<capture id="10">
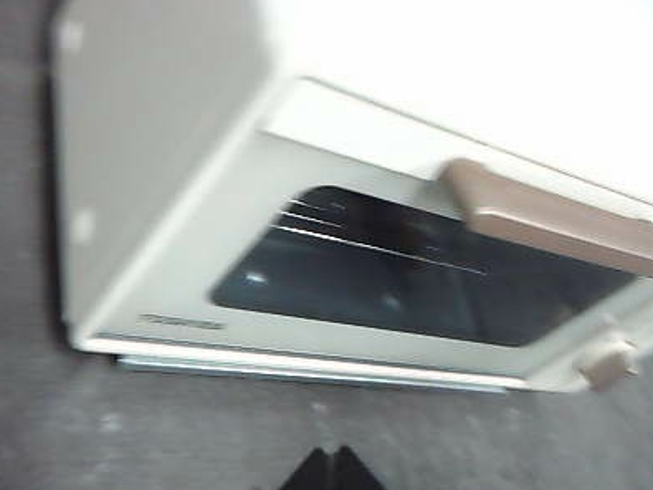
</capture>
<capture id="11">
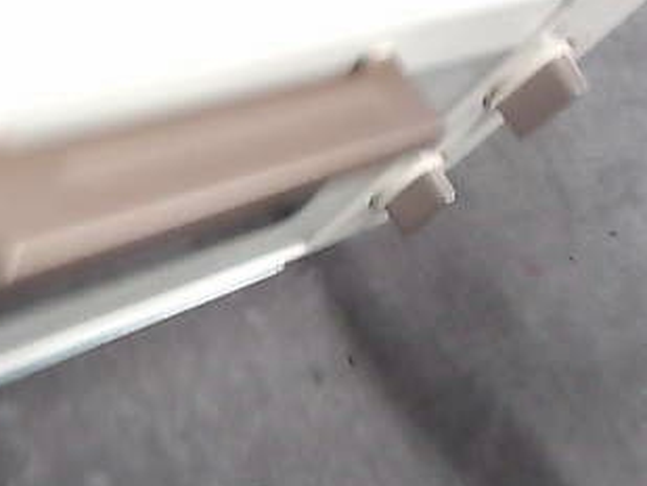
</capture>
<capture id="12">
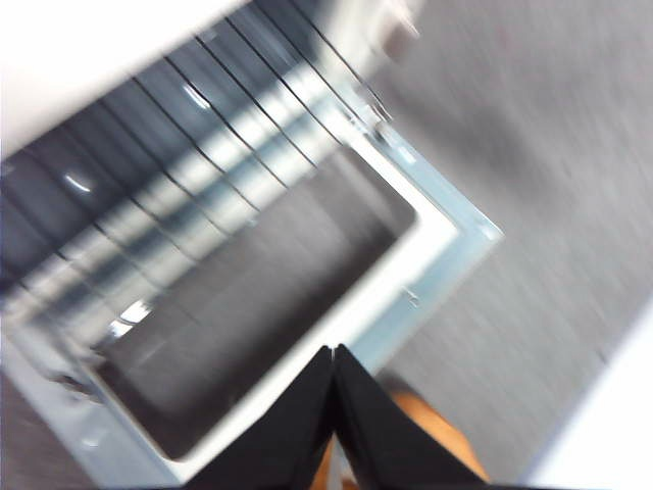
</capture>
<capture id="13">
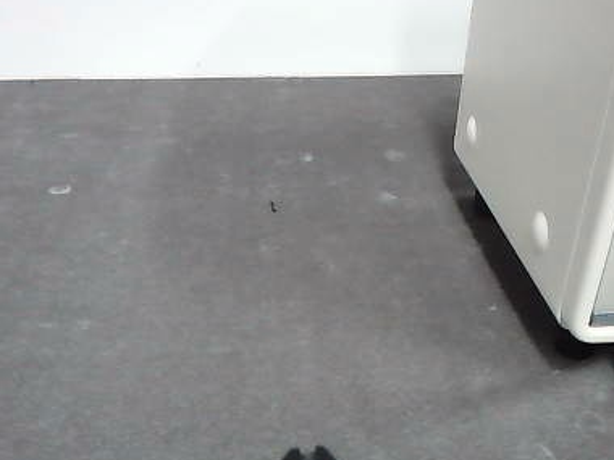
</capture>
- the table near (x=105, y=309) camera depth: 38 cm
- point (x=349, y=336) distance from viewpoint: 36 cm
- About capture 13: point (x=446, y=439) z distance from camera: 29 cm
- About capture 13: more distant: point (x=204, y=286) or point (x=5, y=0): point (x=5, y=0)
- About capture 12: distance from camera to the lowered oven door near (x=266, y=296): 34 cm
